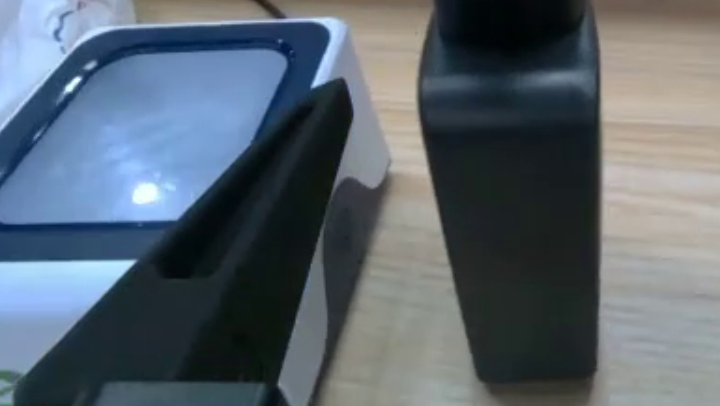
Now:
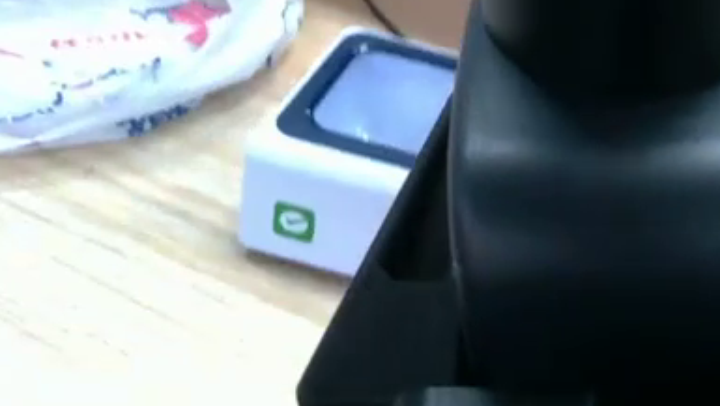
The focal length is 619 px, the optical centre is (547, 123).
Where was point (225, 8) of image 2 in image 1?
[23, 48]
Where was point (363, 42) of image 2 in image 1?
[108, 48]
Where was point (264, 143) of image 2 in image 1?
out of view
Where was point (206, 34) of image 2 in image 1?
out of view
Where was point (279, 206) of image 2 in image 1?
out of view
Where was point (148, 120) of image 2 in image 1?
out of view
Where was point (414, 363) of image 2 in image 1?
on the gripper
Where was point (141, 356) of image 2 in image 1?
out of view
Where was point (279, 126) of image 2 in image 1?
out of view
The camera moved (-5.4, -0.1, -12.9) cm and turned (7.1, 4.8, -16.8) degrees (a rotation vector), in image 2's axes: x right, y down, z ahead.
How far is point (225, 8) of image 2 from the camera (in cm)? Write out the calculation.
Match in image 1: (23, 48)
Lens distortion: small
With the camera's turn undone = (23, 48) rotated by (-7.1, -4.8, 16.8) degrees = (-22, -42)
Disparity in x = -22 - 225 = -247 px
Pixels from centre = -22 - 547 = -569 px
Depth = (focal length * move right - pixels from centre * move ahead) / disparity = (619 * (-5.4) - (-569) * (-12.9)) / (-247) = (-3342.6 - 7340.1) / (-247) = -10682.7 / (-247) = 43.2 cm
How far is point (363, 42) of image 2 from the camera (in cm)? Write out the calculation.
Match in image 1: (108, 48)
Lens distortion: small
With the camera's turn undone = (108, 48) rotated by (-7.1, -4.8, 16.8) degrees = (68, -15)
Disparity in x = 68 - 363 = -295 px
Pixels from centre = 68 - 547 = -479 px
Depth = (focal length * move right - pixels from centre * move ahead) / disparity = (619 * (-5.4) - (-479) * (-12.9)) / (-295) = (-3342.6 - 6179.1) / (-295) = -9521.7 / (-295) = 32.3 cm
